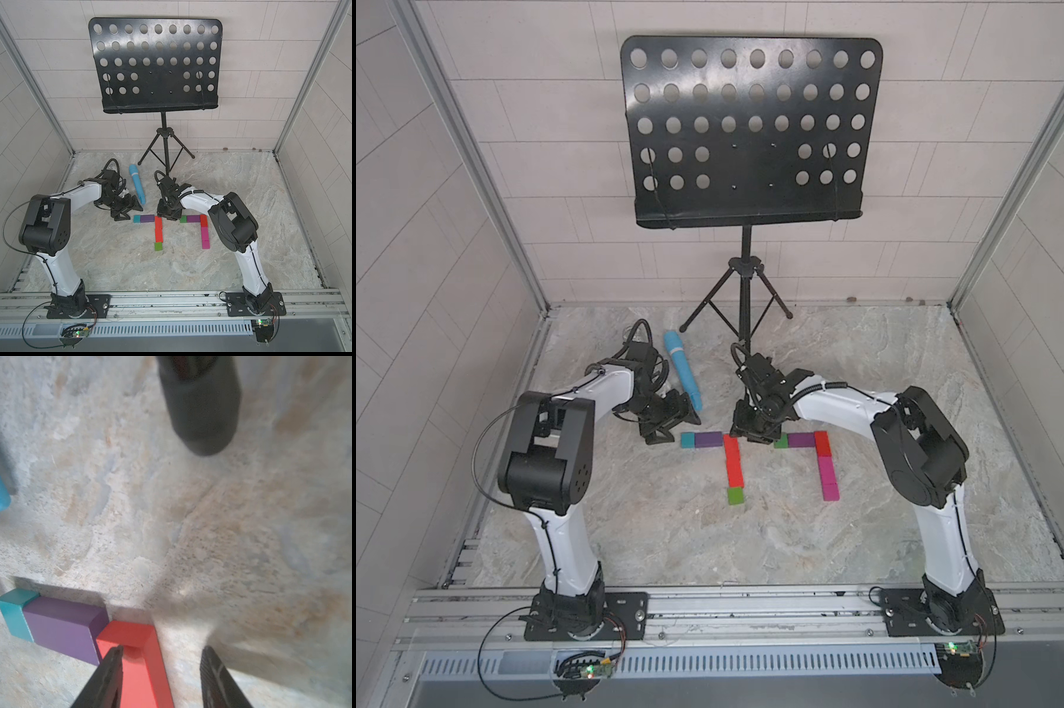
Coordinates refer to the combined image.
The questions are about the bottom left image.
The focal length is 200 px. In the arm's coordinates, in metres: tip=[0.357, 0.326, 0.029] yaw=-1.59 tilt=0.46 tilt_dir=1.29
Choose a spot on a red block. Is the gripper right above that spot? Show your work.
Red block: pixel (140, 663)
Spot straight below the gripper: (172, 634)
Offset right in the picture ~ -0.009 m
Offset up in the picture ~ -0.005 m
Picture right, in the arm's axes = (cos(yaw), sin(yaw)) = (cos(-1.59), sin(-1.59)) = (-0.019, -1.000)
Picture up, in the arm's axes = (-sin(yaw), cos(yaw)) = (1.000, -0.019)
Move = offset right * picture right + offset up * picture up = -0.009 * (-0.019, -1.000) + (-0.005) * (1.000, -0.019) = (-0.005, 0.009) m
New position = tip + move = (0.357, 0.326) + (-0.005, 0.009) = (0.352, 0.335) m
Length of the move = sqrt((-0.005)**2 + 0.009**2) = 0.010 m
Lined up (within 0.02 m)? 0.010 < 0.02, so yes
